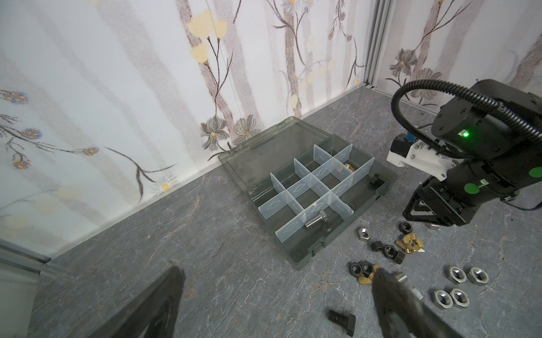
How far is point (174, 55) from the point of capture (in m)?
0.423

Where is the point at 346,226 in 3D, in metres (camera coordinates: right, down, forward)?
(0.143, 0.112, 0.381)

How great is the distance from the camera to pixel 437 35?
1.931ft

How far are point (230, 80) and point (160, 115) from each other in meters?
0.200

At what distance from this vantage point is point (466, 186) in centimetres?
25.2

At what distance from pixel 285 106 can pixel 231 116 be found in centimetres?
20.9

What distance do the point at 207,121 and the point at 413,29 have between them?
0.730 m

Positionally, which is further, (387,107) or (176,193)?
(387,107)

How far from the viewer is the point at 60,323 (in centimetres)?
35.1

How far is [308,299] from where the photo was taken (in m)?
0.332

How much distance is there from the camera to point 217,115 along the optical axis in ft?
1.792

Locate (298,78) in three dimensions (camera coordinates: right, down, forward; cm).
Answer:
(7.9, -28.9, 65.7)

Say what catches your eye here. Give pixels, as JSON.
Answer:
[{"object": "silver screw", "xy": [401, 277]}]

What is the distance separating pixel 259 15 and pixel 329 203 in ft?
1.573

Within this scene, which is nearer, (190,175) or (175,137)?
(175,137)

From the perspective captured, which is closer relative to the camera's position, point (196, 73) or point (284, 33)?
point (196, 73)

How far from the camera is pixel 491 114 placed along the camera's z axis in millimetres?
192

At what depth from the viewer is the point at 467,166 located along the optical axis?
24.9cm
